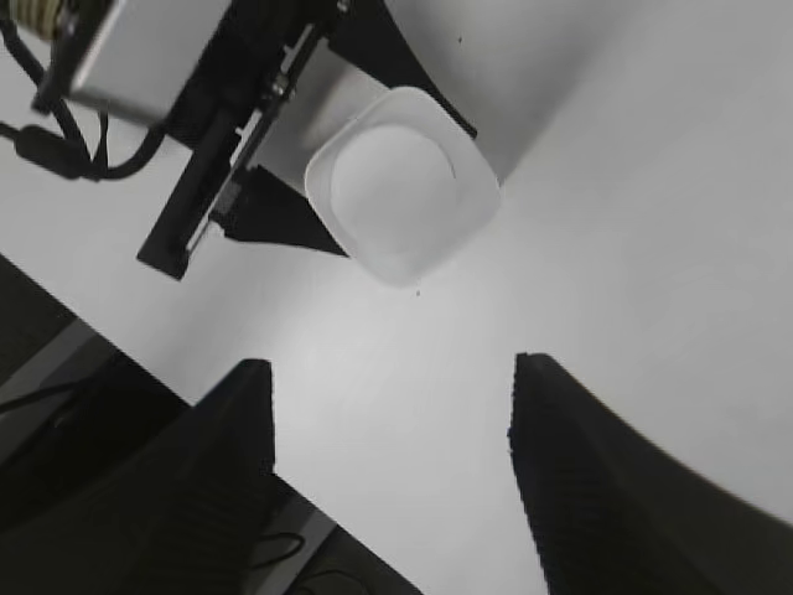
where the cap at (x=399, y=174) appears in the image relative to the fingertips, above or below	above
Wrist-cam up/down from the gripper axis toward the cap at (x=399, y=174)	up
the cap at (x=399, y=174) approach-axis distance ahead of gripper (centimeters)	7.3
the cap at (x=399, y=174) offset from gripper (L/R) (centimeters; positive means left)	-0.3
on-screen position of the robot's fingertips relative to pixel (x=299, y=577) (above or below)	above
